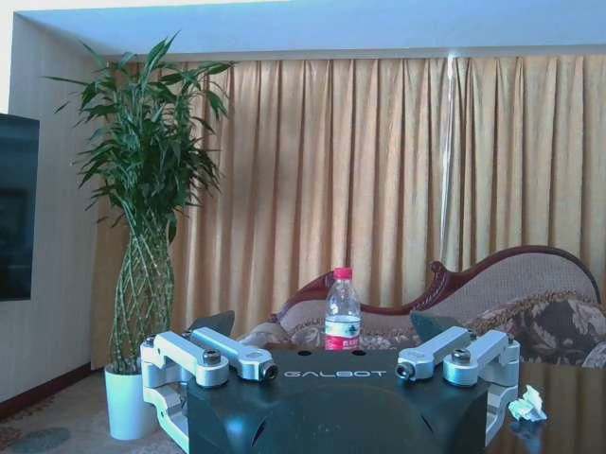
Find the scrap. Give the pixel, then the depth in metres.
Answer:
[527, 406], 0.546 metres

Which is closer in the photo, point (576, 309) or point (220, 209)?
point (576, 309)

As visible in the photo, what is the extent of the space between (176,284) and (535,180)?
2.608 metres

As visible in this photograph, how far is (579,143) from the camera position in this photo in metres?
2.453

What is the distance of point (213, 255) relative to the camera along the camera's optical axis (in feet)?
8.866

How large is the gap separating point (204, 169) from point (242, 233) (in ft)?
2.022

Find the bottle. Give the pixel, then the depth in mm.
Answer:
[341,310], 643 mm

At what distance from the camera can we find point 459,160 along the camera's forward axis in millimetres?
2528

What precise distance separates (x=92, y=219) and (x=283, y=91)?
5.579 feet

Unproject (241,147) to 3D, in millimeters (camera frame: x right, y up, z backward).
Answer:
(-458, 620, -2713)

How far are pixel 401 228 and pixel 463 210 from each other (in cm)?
42.7

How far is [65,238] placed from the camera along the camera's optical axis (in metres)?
2.504

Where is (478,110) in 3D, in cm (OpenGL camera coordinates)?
(119.7, 84.1, -255.2)

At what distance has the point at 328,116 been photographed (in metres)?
2.646

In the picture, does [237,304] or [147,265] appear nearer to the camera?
[147,265]

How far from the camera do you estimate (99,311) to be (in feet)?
9.119

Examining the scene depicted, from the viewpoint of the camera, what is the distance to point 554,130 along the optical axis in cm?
250.1

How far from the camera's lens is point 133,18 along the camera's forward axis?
209.0cm

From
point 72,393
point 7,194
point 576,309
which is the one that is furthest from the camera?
point 72,393
